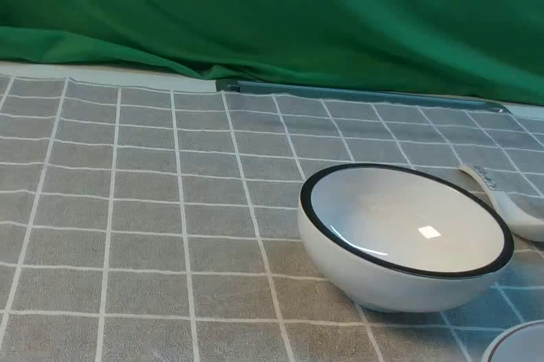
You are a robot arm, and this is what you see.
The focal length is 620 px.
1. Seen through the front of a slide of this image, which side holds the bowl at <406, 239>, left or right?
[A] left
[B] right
[B] right
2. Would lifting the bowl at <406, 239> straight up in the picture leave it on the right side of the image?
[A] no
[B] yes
[B] yes
